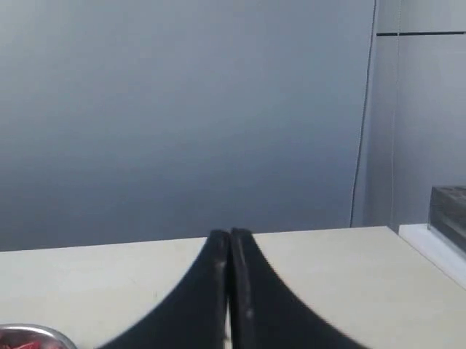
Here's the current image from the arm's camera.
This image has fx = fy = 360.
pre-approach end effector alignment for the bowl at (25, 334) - Left 23.4 centimeters; down 26.2 centimeters.
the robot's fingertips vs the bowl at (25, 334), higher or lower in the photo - Higher.
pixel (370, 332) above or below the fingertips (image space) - Below.
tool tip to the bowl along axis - 22.0 centimeters.
